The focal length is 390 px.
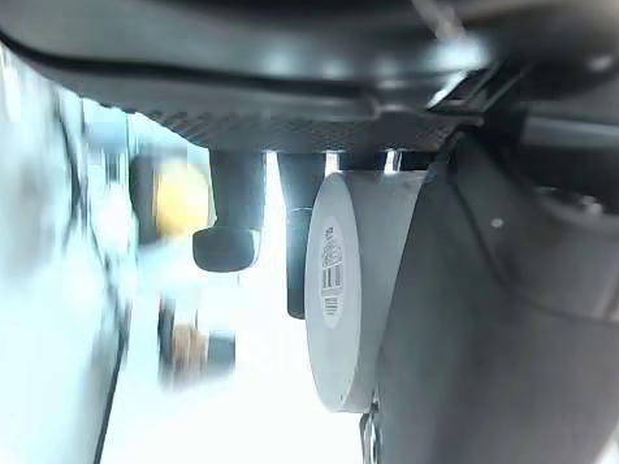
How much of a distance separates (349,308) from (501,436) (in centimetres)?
4.2

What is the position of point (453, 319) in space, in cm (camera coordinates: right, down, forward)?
(2.0, 1.2, 5.2)

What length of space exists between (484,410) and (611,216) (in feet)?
0.09

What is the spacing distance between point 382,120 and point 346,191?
1.08 inches

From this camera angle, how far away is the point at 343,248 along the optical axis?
0.302 feet

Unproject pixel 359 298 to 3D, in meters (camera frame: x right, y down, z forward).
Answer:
(0.011, 0.014, 0.081)

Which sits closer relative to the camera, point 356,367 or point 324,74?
point 324,74

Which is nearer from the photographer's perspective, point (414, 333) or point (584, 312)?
point (584, 312)

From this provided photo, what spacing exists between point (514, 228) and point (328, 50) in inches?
1.20

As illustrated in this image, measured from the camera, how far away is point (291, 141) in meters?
0.09

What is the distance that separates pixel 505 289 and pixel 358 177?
0.181ft

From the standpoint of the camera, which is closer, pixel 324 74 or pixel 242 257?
pixel 324 74

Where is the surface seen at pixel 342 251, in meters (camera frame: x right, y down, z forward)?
(0.008, 0.005, 0.093)

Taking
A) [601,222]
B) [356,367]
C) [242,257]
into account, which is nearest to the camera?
[601,222]

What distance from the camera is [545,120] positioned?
0.05 meters

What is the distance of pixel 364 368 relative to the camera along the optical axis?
8.3 centimetres

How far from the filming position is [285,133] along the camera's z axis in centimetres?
8.4

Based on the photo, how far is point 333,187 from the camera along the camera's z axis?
10.1cm

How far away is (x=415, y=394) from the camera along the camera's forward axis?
0.06m

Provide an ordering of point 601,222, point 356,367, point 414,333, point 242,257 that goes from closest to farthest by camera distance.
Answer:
point 601,222 < point 414,333 < point 356,367 < point 242,257

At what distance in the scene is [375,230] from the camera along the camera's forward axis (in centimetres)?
8.4

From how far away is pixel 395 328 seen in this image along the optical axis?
68 mm
